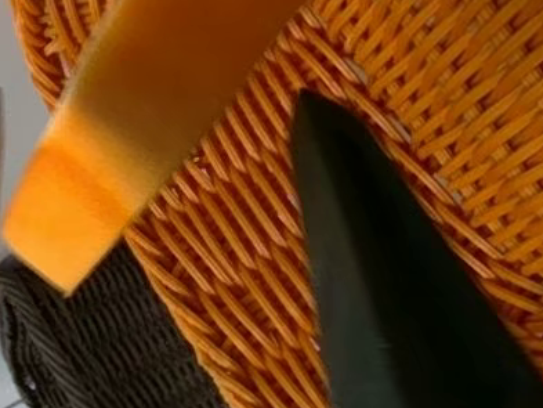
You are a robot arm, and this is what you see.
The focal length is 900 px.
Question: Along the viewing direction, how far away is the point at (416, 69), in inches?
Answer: 9.8 inches

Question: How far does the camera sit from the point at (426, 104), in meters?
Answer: 0.252 meters

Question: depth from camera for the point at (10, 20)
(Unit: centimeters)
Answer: 28.7 centimeters

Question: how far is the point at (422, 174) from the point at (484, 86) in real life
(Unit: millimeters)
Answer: 37 millimeters

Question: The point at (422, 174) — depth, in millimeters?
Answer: 260 millimeters

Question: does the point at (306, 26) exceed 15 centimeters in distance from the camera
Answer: yes

